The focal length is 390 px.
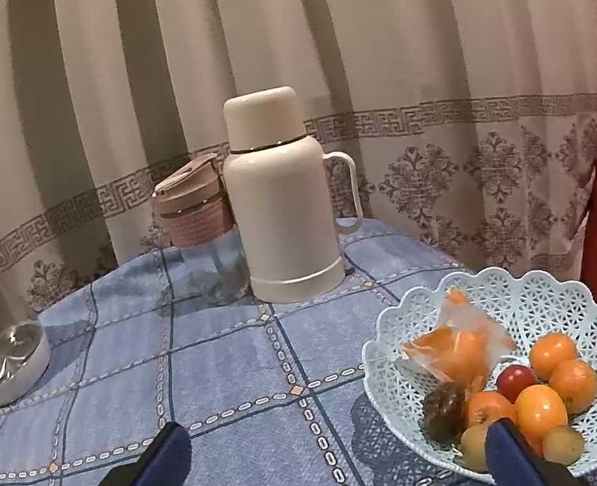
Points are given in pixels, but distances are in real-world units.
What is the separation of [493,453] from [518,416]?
153 mm

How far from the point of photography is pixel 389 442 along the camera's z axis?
24.6cm

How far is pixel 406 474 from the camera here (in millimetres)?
218

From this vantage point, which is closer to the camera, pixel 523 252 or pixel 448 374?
pixel 448 374

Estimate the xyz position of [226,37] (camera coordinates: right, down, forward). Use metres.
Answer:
(-0.118, -0.328, 0.551)

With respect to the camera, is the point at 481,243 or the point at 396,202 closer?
the point at 396,202

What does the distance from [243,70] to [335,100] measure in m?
0.181

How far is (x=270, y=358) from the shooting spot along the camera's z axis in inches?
14.31

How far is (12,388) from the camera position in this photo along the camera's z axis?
15.37 inches

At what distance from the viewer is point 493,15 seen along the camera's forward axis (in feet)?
2.044

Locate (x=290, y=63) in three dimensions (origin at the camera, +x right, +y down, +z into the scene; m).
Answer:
(-0.019, -0.300, 0.602)

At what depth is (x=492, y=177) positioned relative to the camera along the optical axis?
72.7 cm

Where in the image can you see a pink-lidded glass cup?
(202, 226)

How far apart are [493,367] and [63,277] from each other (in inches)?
26.43

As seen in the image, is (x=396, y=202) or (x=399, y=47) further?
(x=396, y=202)

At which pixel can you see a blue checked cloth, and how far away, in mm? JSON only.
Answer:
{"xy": [241, 468], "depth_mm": 251}

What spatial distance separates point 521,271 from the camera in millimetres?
795

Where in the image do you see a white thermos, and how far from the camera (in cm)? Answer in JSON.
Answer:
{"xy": [282, 201], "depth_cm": 42.9}

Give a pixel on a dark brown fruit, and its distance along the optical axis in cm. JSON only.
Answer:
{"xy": [445, 409], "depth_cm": 21.1}

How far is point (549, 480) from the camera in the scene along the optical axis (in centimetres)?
6.2

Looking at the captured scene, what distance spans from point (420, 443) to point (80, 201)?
0.624m
